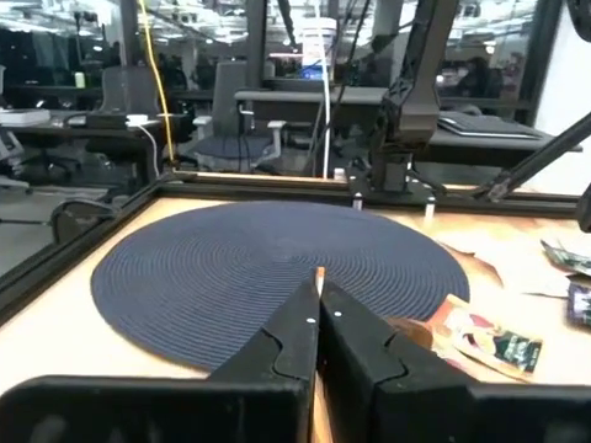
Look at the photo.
Query: Give me the depth of the point at (206,87).
Result: Around 337.8 cm
Query: What's the camera's distance to the point at (49,94)?
Result: Around 318.3 cm
Query: the depth at the sachet @ (475,341)?
Result: Around 30.6 cm
Query: Depth ordering question: the point at (134,307) in front of the point at (315,305) relative to the camera?
Result: No
Query: What's the camera's distance to the point at (484,43)?
Result: Around 337.9 cm
Query: Between the point at (563,149) and the point at (156,279), which is further from where the shot was taken?
Result: The point at (563,149)
Query: Estimate the true distance between the sachet @ (475,341) and the point at (484,43).
Result: Around 372.8 cm
Query: Between the point at (206,87) and the point at (315,305), what's the distance?
Result: Around 357.5 cm
